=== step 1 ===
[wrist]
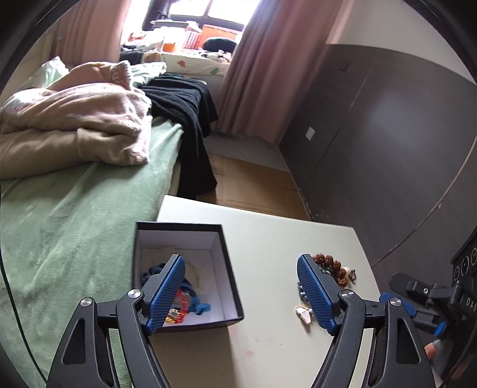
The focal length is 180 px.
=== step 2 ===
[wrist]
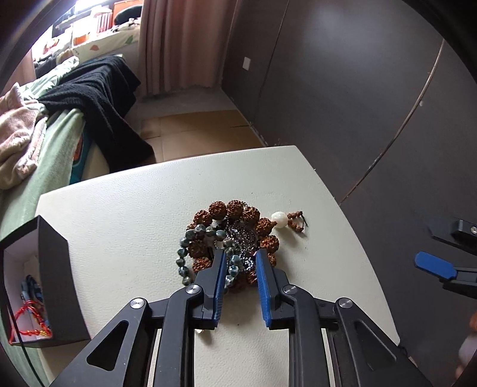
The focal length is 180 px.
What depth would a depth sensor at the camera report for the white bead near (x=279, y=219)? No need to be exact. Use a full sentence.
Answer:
The estimated depth of the white bead near (x=279, y=219) from the camera is 19 cm.
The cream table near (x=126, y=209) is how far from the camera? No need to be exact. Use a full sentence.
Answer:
The range from the camera to the cream table near (x=126, y=209) is 18 cm.
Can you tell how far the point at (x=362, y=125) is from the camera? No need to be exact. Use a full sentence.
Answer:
Relative to the camera, the point at (x=362, y=125) sits at a depth of 44 cm.
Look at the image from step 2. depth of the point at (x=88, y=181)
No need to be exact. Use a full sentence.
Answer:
The distance between the lens and the point at (x=88, y=181) is 19 cm.
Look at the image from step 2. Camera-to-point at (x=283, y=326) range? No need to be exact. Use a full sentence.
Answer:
The point at (x=283, y=326) appears at a camera distance of 6 cm.
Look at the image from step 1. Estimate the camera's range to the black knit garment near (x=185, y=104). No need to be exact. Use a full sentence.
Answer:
Relative to the camera, the black knit garment near (x=185, y=104) sits at a depth of 57 cm.
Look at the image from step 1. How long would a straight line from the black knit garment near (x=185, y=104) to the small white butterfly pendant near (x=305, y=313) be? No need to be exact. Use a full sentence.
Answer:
A string stretched from the black knit garment near (x=185, y=104) to the small white butterfly pendant near (x=305, y=313) would measure 69 cm.
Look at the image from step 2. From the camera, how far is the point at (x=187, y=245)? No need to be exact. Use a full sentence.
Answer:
The estimated depth of the point at (x=187, y=245) from the camera is 16 cm.
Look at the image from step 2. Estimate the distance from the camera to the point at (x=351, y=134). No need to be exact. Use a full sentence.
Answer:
The distance from the camera to the point at (x=351, y=134) comes out to 49 cm.
